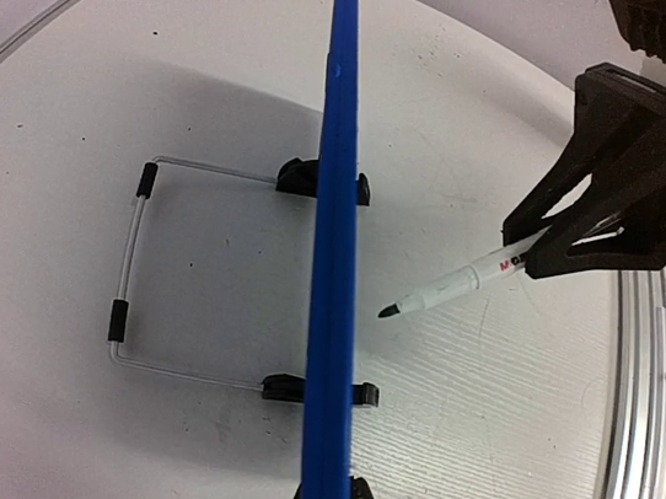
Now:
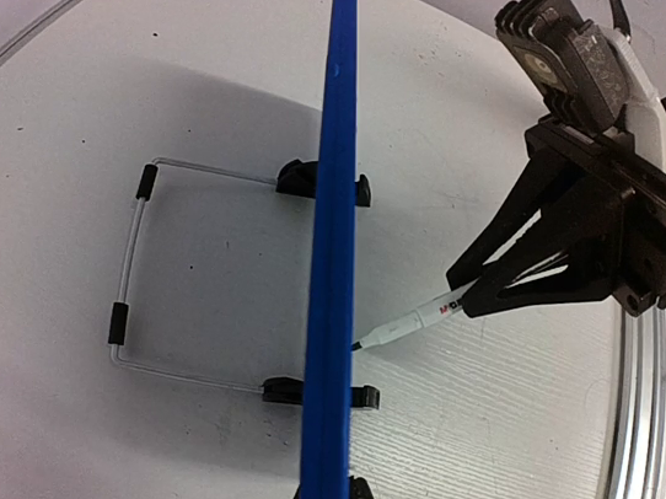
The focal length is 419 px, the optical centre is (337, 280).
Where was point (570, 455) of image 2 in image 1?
[568, 453]
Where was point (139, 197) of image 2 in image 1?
[139, 195]
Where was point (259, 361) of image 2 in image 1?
[259, 359]
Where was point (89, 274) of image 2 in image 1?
[88, 271]
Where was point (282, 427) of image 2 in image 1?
[281, 424]
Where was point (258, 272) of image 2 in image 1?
[258, 270]
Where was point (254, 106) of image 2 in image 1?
[254, 105]
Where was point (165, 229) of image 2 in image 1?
[165, 226]
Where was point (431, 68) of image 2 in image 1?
[430, 69]
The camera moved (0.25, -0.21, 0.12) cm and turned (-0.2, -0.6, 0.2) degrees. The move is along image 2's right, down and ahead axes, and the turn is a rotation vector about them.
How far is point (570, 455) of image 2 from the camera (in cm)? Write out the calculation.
Same point in image 1: (568, 453)
Lens distortion: too large to triangulate
Depth by eye ≈ 29.2 cm
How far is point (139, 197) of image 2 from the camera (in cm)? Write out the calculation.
Same point in image 1: (139, 195)
Lens distortion: too large to triangulate
Depth by eye ≈ 28.8 cm
